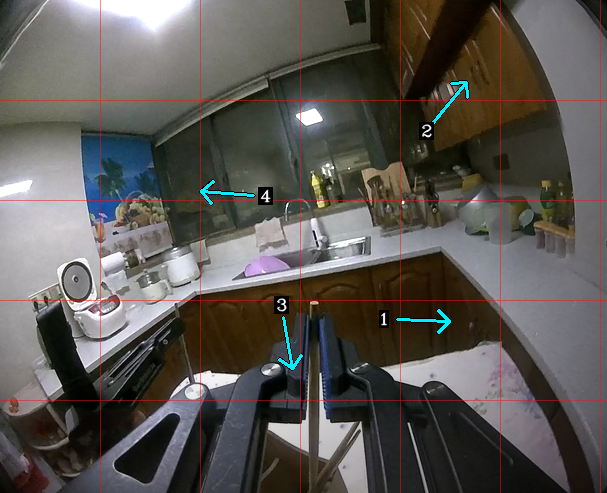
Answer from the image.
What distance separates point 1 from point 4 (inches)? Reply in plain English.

The Euclidean distance from point 1 to point 4 measures 84.4 inches.

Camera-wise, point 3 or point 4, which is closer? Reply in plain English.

Comparing how far point 3 and point 4 are from the camera, the nearer is point 3.

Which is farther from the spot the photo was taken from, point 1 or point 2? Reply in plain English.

Between point 1 and point 2, the object deeper in the scene is point 1.

